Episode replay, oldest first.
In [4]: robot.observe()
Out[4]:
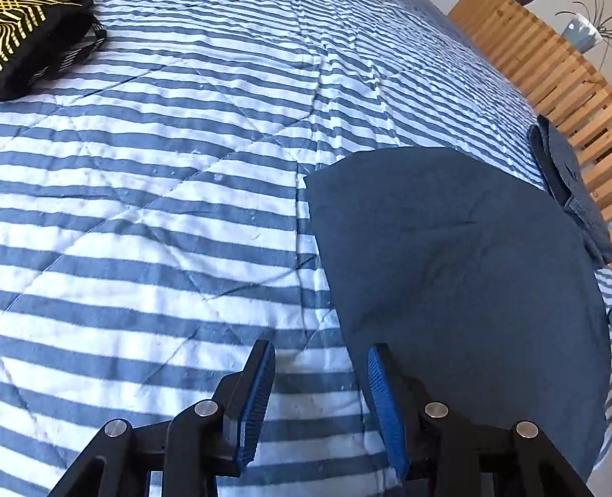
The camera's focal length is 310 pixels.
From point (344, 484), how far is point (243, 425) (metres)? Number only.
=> 0.085
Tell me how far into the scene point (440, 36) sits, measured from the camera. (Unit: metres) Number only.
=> 0.566
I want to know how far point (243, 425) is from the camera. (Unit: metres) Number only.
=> 0.069
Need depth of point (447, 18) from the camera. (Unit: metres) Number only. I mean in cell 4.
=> 1.006
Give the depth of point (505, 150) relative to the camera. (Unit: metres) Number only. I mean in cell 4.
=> 0.356
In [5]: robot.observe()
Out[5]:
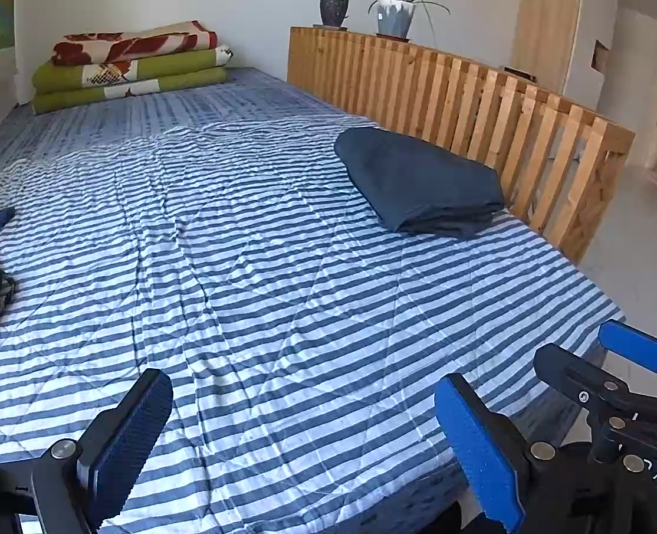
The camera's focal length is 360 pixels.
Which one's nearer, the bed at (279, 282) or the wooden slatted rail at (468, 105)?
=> bed
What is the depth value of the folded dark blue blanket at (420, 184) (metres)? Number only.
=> 0.531
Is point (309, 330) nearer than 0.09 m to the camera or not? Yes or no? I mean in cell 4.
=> no
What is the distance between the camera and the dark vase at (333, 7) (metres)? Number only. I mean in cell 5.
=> 1.204
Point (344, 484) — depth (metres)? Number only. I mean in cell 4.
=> 0.114
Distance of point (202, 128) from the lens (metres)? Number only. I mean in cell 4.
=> 0.180
